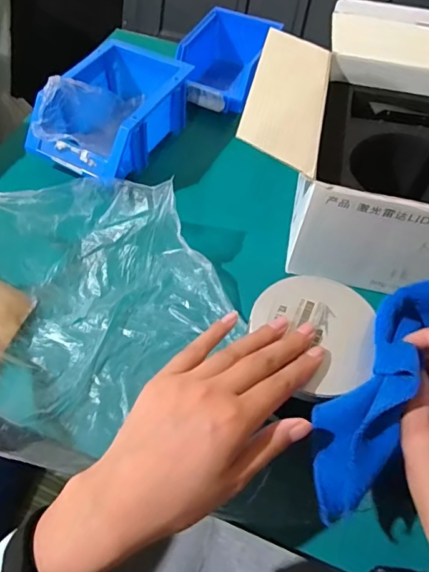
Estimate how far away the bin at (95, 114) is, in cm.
54.7
